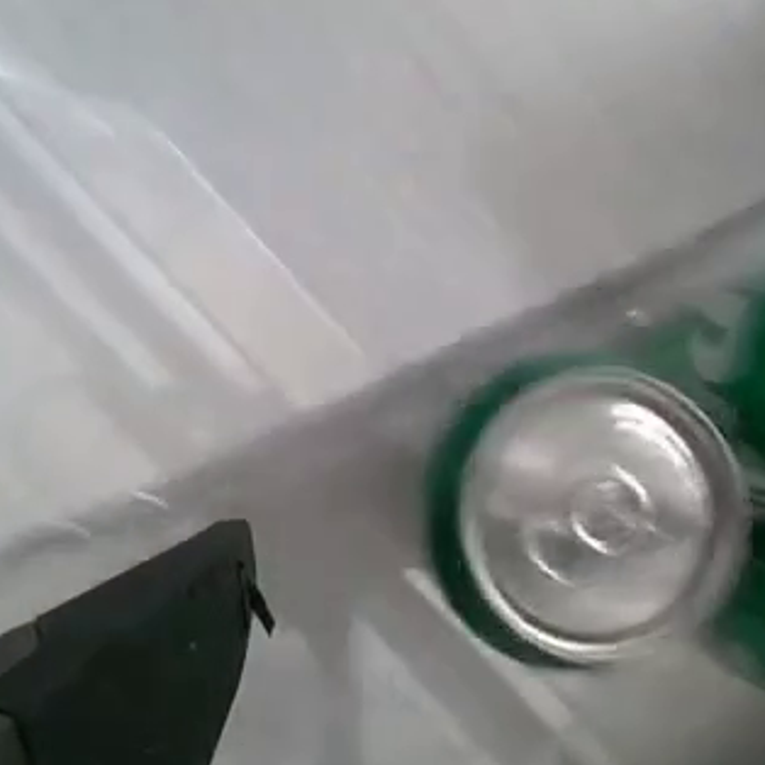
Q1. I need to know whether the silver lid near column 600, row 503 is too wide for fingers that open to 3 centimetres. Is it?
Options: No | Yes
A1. Yes

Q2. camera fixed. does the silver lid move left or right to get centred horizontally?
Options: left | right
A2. left

